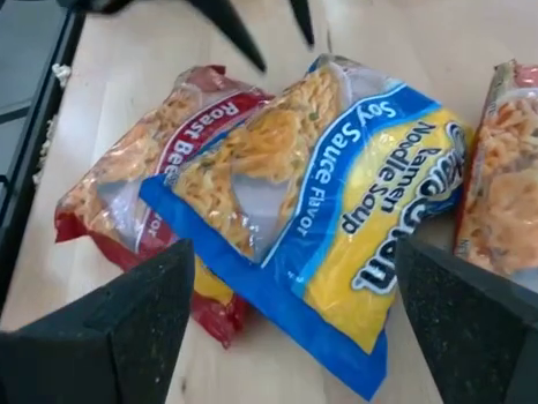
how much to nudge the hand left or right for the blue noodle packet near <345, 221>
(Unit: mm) Right by 23 mm.
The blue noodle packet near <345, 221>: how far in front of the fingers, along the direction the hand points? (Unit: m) 0.037 m.
